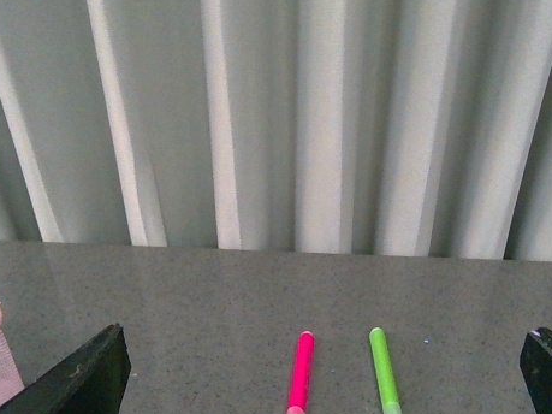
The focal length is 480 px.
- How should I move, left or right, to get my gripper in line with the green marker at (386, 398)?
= right
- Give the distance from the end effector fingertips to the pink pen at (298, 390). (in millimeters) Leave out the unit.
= 339
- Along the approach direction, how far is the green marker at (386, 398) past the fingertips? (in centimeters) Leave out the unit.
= 20.9
